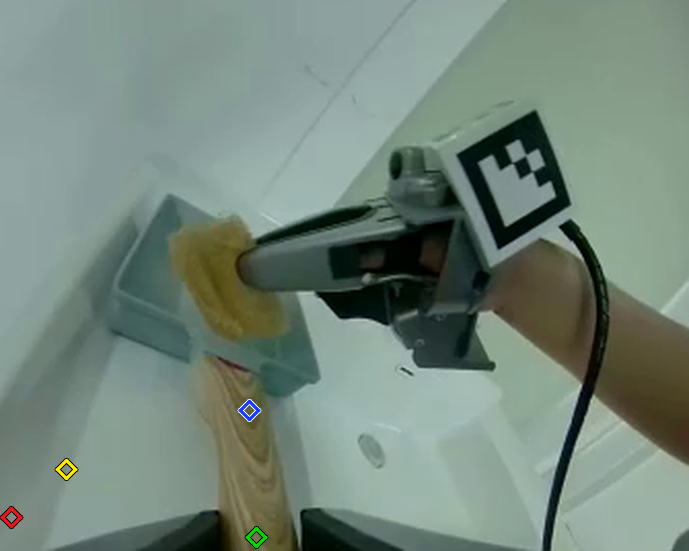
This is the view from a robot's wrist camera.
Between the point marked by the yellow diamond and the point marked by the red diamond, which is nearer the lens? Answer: The point marked by the red diamond
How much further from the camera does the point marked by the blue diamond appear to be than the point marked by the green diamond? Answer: 4.2 cm
